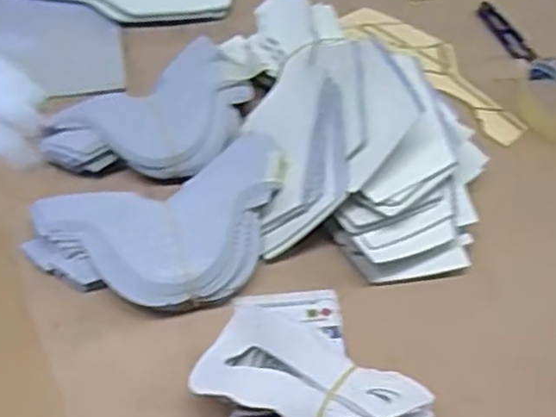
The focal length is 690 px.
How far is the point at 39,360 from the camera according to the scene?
43.3cm

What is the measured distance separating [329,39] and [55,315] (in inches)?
11.96

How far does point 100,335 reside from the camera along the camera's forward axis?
0.448 metres

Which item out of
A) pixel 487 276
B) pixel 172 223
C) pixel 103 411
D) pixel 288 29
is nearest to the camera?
pixel 103 411

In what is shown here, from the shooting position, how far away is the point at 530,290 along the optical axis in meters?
0.519

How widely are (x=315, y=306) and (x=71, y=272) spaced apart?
0.556 feet

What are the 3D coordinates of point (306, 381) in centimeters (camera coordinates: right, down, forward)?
(1.6, 10.1, 39.8)

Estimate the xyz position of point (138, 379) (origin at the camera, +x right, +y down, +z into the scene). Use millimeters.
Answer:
(-90, 110, 434)

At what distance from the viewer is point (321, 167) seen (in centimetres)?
48.9

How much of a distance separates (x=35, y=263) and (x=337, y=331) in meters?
0.214

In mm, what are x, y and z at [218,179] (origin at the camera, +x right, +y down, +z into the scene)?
(-42, -20, 482)

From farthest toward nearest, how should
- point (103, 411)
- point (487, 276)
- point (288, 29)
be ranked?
1. point (288, 29)
2. point (487, 276)
3. point (103, 411)

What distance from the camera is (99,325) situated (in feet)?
1.481

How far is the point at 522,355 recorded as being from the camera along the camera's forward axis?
1.598ft

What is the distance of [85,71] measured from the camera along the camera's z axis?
0.585 metres

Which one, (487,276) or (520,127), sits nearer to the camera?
(487,276)

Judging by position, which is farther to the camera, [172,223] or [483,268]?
[483,268]

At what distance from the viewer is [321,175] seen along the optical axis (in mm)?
486

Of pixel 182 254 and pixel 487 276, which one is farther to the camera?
pixel 487 276

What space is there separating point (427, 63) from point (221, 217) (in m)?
0.294

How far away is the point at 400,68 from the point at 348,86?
0.038m

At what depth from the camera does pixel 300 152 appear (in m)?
0.503

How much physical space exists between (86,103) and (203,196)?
130 millimetres
